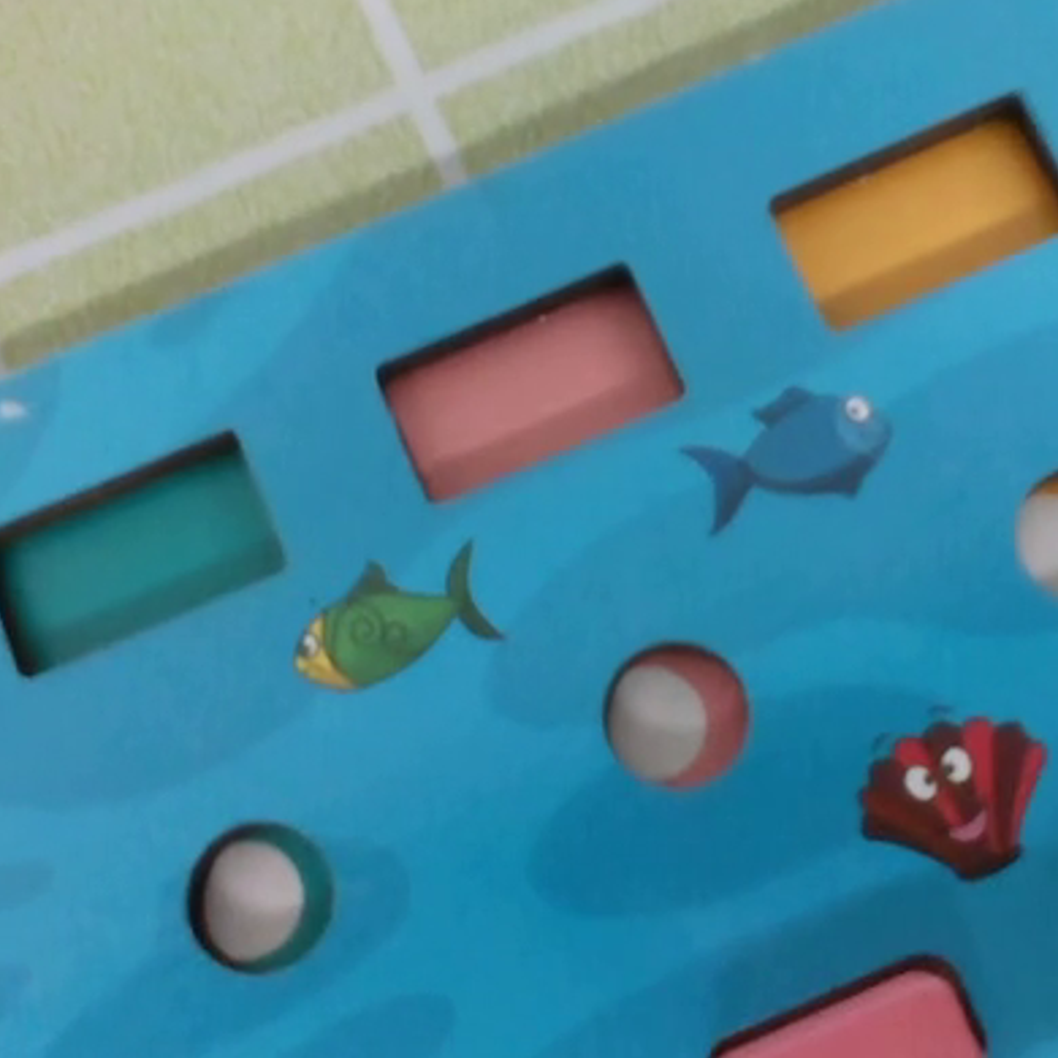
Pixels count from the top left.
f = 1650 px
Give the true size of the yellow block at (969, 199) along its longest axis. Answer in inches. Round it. I'd guess 1 in.
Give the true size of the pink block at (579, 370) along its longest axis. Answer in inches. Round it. I'd guess 1 in.
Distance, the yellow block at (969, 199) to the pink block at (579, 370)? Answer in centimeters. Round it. Around 4 cm.
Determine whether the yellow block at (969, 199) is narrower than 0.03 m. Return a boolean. true
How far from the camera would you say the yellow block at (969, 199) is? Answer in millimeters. Close to 161 mm.
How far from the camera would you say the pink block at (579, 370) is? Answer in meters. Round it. Its depth is about 0.16 m.
